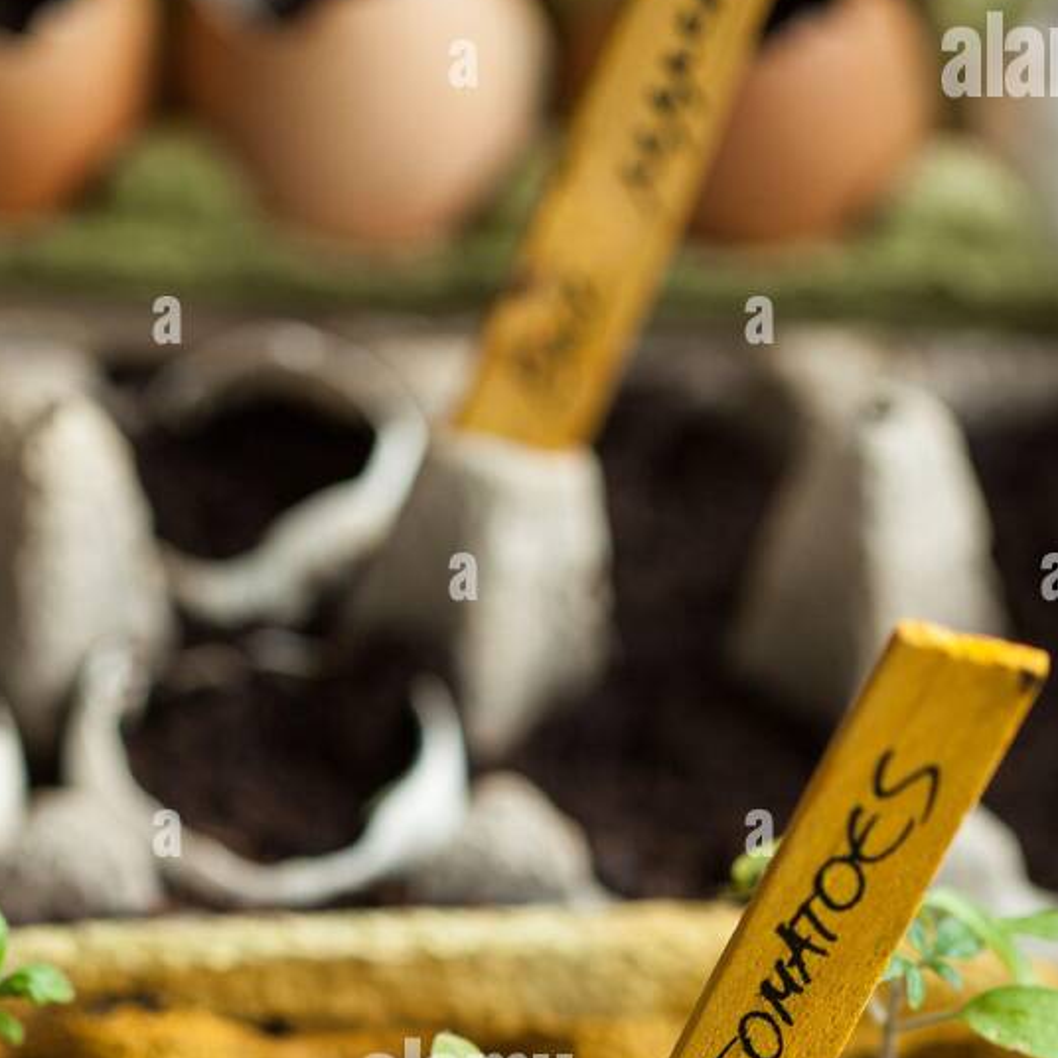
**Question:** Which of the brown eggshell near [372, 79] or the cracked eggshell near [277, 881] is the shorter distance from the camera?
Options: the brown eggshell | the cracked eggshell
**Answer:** the cracked eggshell

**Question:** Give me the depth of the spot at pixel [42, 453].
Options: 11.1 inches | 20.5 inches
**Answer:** 20.5 inches

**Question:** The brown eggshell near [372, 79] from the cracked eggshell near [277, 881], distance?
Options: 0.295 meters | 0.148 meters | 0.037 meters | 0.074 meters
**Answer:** 0.148 meters

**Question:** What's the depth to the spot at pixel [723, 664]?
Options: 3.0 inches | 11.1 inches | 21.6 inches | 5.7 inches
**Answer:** 21.6 inches

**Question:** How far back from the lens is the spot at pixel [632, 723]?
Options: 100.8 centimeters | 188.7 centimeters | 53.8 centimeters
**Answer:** 53.8 centimeters

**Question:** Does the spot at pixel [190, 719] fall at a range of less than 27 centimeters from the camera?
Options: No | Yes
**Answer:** No

